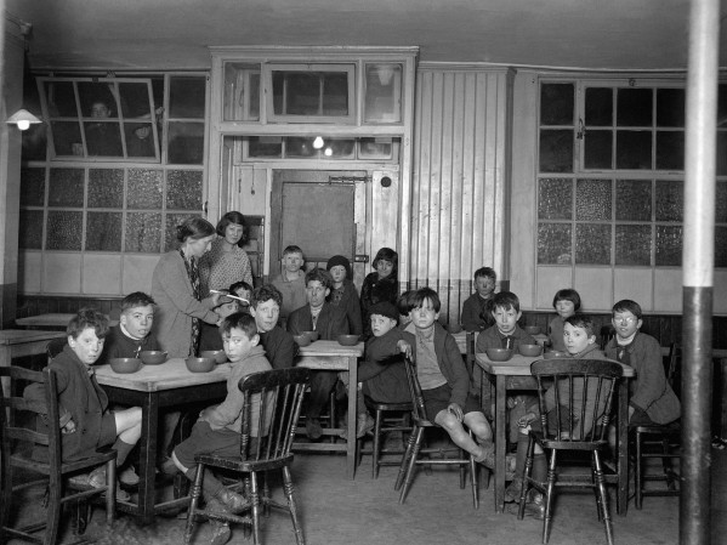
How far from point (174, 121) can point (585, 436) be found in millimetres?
5440

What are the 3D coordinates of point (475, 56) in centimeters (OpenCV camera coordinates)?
(105, -202, 748)

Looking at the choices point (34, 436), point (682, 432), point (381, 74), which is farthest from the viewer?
point (381, 74)

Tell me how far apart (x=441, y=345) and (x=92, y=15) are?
158 inches

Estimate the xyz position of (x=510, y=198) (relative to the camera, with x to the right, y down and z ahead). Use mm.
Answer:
(1458, -735, 7929)

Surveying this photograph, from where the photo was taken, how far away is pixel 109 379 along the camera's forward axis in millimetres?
3931

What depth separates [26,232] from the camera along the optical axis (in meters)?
8.13

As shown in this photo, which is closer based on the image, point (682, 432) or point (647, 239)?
point (682, 432)

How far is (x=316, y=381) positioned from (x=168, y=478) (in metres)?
1.47

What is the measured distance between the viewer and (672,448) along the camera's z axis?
20.7 ft

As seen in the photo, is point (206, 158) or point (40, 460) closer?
point (40, 460)

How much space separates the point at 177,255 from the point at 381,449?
78.5 inches

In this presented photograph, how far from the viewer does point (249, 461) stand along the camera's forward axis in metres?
3.76

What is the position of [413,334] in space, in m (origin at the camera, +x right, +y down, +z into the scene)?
(0.33, 0.41, 5.24)

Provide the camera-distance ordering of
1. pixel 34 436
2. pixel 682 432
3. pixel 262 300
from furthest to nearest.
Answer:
pixel 262 300 > pixel 34 436 > pixel 682 432

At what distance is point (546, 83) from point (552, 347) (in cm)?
304

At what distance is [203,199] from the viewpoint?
7961 millimetres

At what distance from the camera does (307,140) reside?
8.05 metres

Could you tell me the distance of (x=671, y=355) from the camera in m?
5.66

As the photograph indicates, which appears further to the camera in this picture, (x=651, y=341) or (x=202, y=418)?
(x=651, y=341)

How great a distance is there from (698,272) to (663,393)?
2163 mm

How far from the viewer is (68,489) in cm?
412

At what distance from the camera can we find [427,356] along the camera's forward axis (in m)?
5.23
